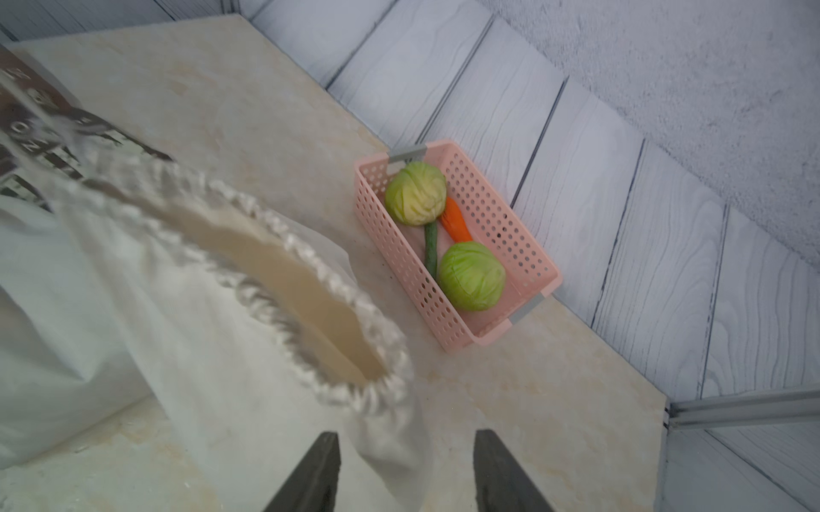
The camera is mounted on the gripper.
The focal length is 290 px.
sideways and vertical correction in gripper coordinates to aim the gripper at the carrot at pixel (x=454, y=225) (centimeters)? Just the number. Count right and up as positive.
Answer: +7.6, -5.7
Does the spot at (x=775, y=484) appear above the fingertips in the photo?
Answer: no
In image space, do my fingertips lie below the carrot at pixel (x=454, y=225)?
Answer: yes
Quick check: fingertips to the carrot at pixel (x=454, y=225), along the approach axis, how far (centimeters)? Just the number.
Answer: 39.4
